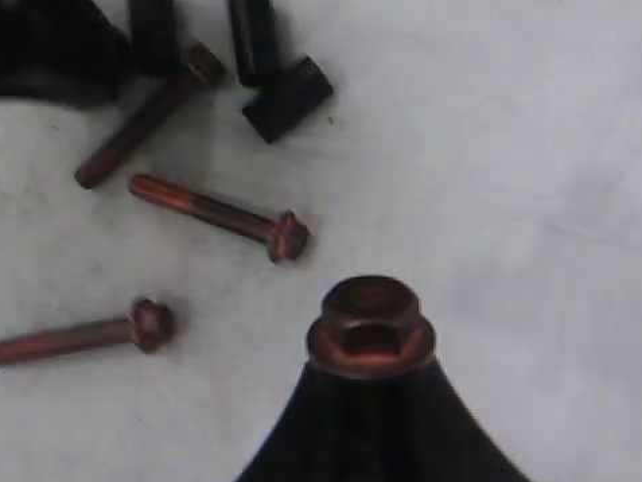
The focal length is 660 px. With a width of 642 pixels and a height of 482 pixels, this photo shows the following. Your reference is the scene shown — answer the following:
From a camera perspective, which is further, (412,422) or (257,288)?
(257,288)

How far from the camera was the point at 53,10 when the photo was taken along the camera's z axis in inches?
8.40

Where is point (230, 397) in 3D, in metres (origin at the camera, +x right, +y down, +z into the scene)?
(-0.035, 0.061, 0.267)

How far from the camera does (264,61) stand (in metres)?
0.259

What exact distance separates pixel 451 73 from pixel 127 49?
0.133 meters

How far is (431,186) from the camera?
0.261 metres

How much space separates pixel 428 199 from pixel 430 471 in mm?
187

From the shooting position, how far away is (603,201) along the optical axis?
0.251 metres

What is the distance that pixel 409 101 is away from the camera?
26.5 cm

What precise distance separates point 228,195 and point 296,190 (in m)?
0.028

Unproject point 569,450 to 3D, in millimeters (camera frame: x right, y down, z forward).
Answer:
(92, 77, 245)

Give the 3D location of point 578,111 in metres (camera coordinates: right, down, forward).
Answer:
(0.102, -0.051, 0.255)

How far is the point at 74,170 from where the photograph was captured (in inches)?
11.17

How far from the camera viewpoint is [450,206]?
0.852ft

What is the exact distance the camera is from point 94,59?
0.247 m

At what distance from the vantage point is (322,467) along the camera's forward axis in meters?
0.085

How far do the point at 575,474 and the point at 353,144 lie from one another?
15.0 cm

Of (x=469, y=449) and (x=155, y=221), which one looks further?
(x=155, y=221)

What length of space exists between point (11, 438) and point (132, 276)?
0.079 meters

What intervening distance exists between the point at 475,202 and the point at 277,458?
0.619ft

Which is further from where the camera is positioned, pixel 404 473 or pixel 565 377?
pixel 565 377
